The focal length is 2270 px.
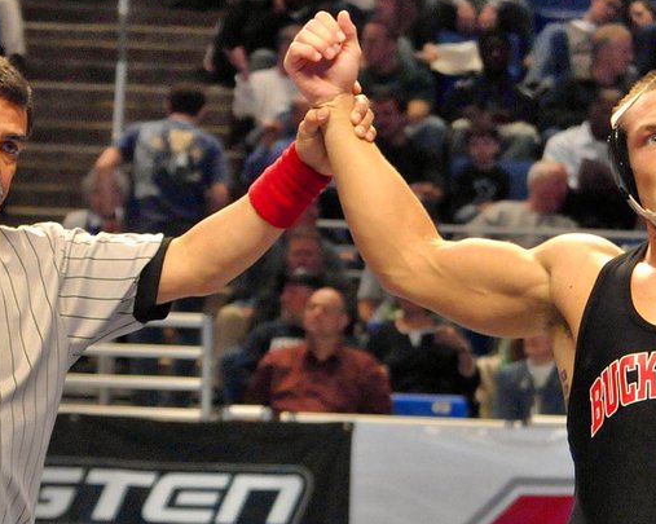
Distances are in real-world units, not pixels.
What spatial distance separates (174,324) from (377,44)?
78.2 inches

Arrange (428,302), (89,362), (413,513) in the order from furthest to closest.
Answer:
(89,362) > (413,513) > (428,302)

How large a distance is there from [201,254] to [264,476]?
4739 millimetres

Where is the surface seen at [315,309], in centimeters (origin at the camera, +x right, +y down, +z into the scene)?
(-5, 20, 944)

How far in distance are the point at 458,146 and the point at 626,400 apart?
283 inches

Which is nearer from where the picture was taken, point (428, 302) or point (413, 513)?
point (428, 302)

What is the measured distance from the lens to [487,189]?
11.0m

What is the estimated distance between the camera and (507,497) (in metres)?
9.10

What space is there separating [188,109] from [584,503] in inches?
258

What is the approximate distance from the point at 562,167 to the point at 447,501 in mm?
2146

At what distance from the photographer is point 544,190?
10561 mm

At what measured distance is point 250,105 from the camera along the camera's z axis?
11.5 m

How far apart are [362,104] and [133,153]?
6.11 metres

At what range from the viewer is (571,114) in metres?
11.5

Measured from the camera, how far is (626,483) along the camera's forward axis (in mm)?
4074

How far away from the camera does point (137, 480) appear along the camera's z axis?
30.1 ft

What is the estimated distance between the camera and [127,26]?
42.5 feet

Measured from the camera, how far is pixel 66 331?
444 centimetres

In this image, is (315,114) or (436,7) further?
(436,7)

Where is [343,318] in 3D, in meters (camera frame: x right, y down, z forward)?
(0.07, 0.24, 9.52)

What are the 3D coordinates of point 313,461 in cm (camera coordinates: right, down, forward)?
(-6, 80, 915)

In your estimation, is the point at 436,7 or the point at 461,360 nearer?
the point at 461,360

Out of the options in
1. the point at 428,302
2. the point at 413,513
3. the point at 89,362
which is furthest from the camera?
the point at 89,362
